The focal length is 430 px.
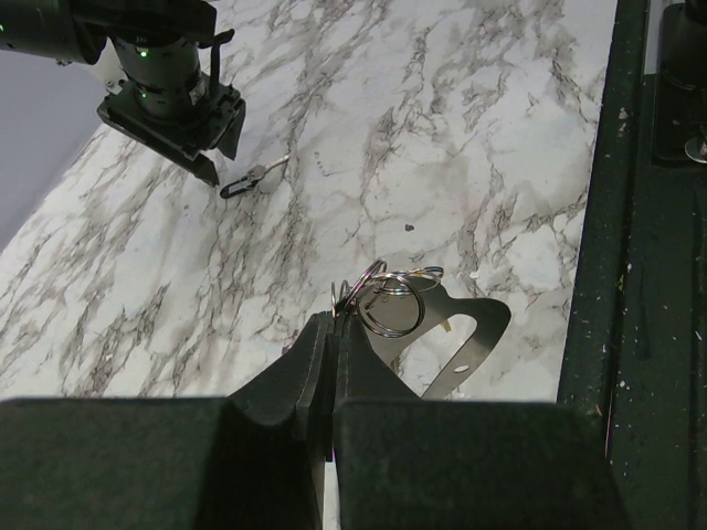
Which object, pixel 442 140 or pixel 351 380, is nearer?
pixel 351 380

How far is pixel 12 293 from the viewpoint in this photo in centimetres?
53.4

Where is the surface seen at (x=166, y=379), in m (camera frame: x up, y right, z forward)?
(-0.099, -0.173, 0.390)

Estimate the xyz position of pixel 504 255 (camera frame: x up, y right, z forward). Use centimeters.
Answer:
(1.2, 11.8, 34.6)

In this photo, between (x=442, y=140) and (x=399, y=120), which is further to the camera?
(x=399, y=120)

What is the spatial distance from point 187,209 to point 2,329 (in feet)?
0.849

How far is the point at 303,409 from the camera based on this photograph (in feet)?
0.240

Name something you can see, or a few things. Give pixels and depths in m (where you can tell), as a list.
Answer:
- keyring (387, 296)
- glossy marble-patterned table (475, 133): 0.422 m

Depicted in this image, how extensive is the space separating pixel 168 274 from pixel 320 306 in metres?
0.189

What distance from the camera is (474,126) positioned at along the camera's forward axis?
1.402ft

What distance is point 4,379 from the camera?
45.8 centimetres

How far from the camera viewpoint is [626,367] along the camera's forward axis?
11.03 inches

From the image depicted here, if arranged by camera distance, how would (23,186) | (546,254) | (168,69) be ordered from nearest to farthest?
(168,69)
(546,254)
(23,186)

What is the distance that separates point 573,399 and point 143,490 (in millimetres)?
304

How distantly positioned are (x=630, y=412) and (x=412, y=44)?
1.514 feet

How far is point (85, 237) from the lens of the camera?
542mm

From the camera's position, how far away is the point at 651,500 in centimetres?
24.1

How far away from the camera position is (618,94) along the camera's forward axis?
1.294 feet
